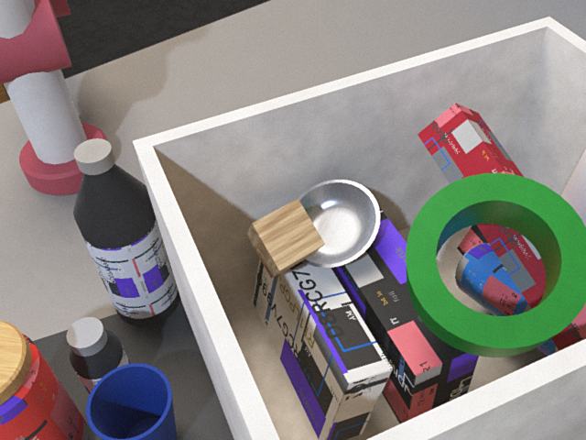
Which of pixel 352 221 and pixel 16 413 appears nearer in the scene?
pixel 16 413

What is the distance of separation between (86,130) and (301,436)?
0.482 m

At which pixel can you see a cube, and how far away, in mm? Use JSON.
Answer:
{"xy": [284, 237], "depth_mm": 487}

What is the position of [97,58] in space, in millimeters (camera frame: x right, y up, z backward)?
(-813, 672, -2563)

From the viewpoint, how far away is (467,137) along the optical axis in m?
0.473

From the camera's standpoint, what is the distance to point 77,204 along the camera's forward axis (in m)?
0.528

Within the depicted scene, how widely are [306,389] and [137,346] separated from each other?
184 millimetres

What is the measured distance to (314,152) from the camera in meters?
0.555

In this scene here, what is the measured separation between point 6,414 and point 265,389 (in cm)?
22.5

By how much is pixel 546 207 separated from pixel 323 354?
0.664 ft

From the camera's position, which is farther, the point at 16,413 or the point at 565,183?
the point at 565,183

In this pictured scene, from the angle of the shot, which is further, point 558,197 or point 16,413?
point 16,413

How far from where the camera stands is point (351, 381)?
0.459 metres

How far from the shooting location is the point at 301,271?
53.3 centimetres

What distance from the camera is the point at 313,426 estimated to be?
533 mm

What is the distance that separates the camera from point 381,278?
1.716 ft

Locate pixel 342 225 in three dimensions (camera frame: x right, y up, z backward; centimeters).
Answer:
(4.5, -0.5, -55.1)

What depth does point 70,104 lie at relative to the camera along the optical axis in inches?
28.46
